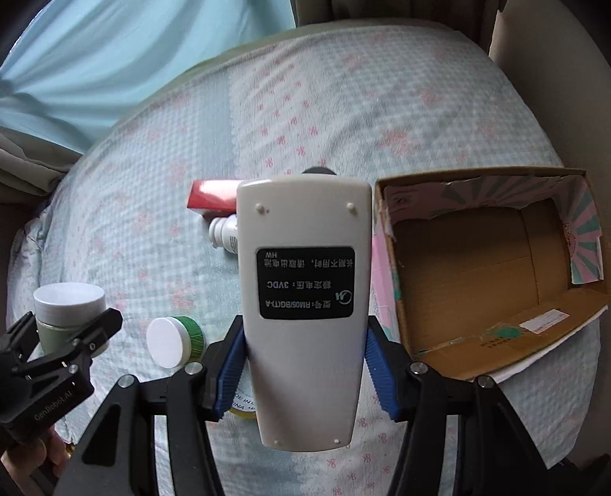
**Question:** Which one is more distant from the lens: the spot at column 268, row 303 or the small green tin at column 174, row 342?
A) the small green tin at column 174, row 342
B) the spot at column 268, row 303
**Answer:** A

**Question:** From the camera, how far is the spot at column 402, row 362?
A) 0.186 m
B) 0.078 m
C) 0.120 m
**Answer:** B

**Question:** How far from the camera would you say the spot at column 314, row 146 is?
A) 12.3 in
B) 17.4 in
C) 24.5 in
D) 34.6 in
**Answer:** A

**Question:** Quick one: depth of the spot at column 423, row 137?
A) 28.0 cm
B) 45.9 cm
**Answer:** A

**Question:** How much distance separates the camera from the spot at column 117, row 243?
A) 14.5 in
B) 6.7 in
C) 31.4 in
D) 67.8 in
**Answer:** A

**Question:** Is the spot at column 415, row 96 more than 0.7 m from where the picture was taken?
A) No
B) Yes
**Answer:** A

